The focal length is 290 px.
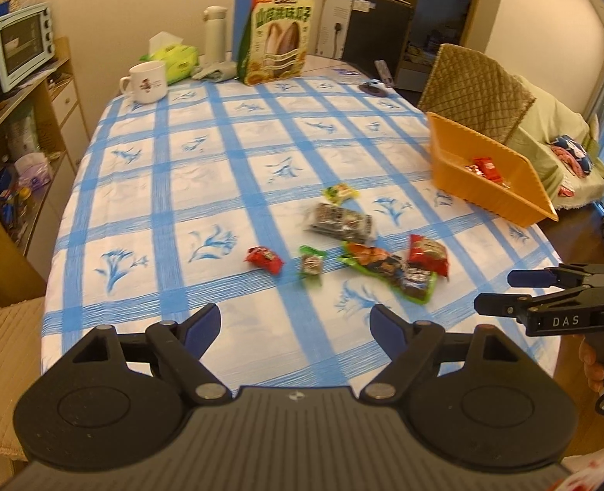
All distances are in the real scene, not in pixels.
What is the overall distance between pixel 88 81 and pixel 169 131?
107.4 centimetres

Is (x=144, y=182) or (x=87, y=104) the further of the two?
(x=87, y=104)

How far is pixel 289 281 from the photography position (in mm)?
292

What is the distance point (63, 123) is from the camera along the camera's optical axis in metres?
0.82

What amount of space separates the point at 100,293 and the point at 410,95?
3509 millimetres

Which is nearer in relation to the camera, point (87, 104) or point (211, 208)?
point (211, 208)

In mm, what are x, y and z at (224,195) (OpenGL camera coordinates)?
(-99, 64, -358)

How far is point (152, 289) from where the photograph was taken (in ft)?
0.86

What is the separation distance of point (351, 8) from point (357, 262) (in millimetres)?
1075

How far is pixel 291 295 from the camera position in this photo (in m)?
0.28

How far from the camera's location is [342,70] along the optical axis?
786mm

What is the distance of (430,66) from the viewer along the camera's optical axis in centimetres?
278.5

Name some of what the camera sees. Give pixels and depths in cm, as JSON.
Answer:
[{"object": "quilted chair", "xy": [474, 97], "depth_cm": 81.7}, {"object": "white mug", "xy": [147, 82], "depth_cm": 46.9}, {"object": "small red candy", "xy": [265, 259], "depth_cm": 28.5}]

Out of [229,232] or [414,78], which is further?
[414,78]

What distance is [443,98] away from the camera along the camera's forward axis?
3.050 ft

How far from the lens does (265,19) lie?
0.49 meters

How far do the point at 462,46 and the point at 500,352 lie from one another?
7.987 ft

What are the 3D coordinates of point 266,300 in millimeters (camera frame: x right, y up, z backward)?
(-34, -53, -274)
